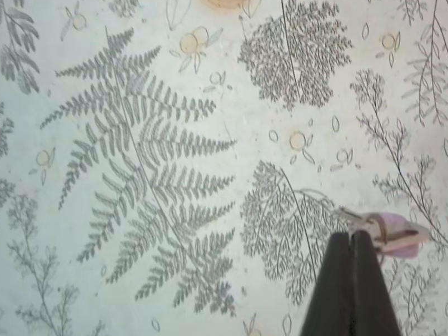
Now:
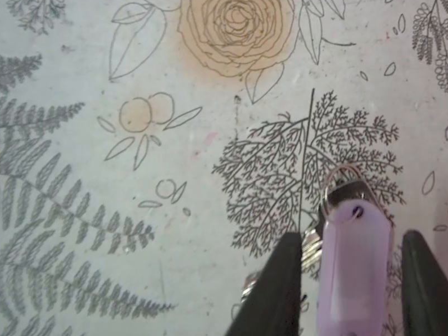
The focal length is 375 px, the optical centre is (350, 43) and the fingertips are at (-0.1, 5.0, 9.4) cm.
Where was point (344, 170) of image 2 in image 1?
[312, 39]
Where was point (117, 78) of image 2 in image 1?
[174, 27]
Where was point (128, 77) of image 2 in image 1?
[179, 24]
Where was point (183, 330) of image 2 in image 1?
[245, 152]
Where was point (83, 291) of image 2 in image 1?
[186, 145]
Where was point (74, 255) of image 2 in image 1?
[176, 127]
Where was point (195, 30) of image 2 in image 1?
out of view
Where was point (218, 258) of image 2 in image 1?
[253, 108]
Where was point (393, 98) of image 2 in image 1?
out of view
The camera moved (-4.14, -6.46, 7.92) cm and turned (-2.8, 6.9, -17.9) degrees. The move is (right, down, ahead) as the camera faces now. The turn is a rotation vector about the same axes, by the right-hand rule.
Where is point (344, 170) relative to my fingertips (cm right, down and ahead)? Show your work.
In image 1: (312, 39)
Lens distortion: small
Without the rotation = (312, 39) rotated by (2.8, -6.9, 17.9) degrees = (272, 2)
Parallax in y = 2 - 170 = -168 px
Pixels from centre = 2 - 43 = -41 px
Depth = (focal length * move down - pixels from centre * move ahead) / parallax = (375 * (-6.46) - (-41) * 7.92) / (-168) = (-2422.5 - (-324.72)) / (-168) = -2097.78 / (-168) = 12.5 cm
Right of the camera ~ -0.2 cm
Down from the camera ~ 4.0 cm
Offset = (right, down, depth) - fingertips = (-0.2, 4.0, 12.5) - (-0.1, 5.0, 9.4) = (-0.1, -1.0, 3.1) cm
If I closed now, would that point be between the fingertips? no
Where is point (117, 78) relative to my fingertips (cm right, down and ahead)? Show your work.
In image 1: (174, 27)
Lens distortion: small
Without the rotation = (174, 27) rotated by (2.8, -6.9, 17.9) degrees = (132, -57)
Parallax in y = -57 - 78 = -135 px
Pixels from centre = -57 - 43 = -100 px
Depth = (focal length * move down - pixels from centre * move ahead) / parallax = (375 * (-6.46) - (-100) * 7.92) / (-135) = (-2422.5 - (-792)) / (-135) = -1630.5 / (-135) = 12.1 cm
Right of the camera = (x - centre x) * depth / focal length = (117 - 350) * 12.1 / 375 = -7.5 cm
Down from the camera = (y - centre y) * depth / focal length = (78 - 43) * 12.1 / 375 = 1.1 cm
Offset = (right, down, depth) - fingertips = (-7.5, 1.1, 12.1) - (-0.1, 5.0, 9.4) = (-7.4, -3.9, 2.7) cm
If I closed now, would that point be between the fingertips? no
